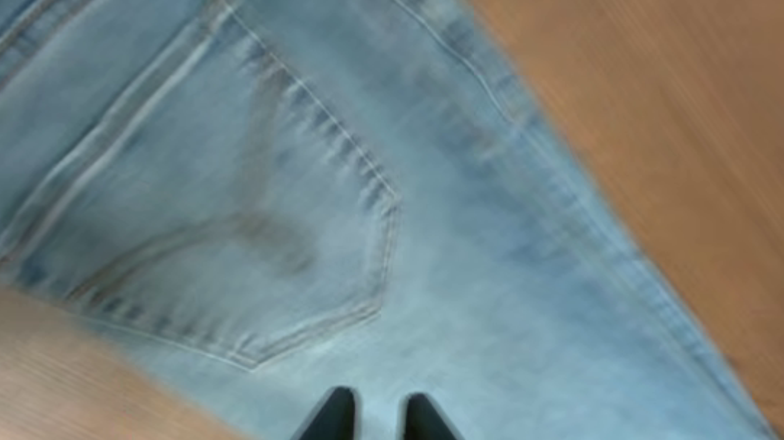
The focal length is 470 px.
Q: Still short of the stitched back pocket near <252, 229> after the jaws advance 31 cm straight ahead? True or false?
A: false
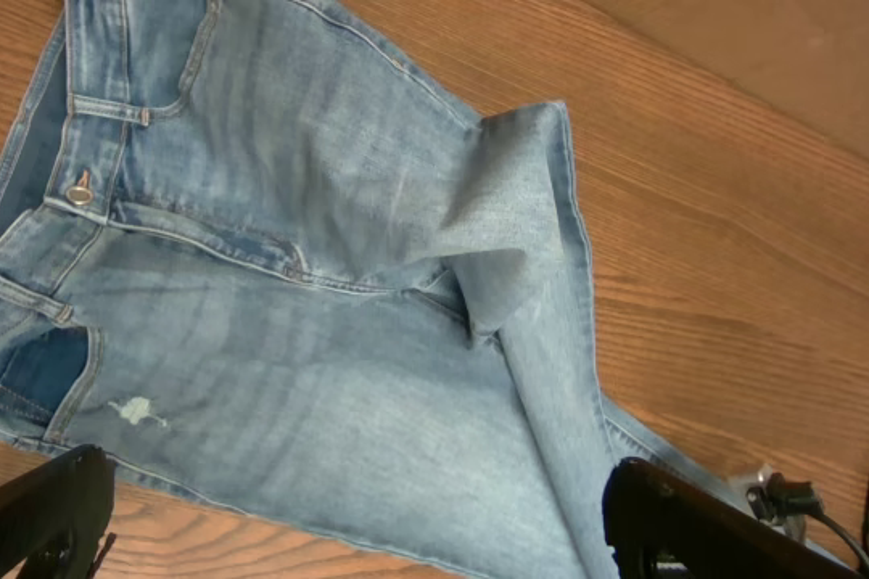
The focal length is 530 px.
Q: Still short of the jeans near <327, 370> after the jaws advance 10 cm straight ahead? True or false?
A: true
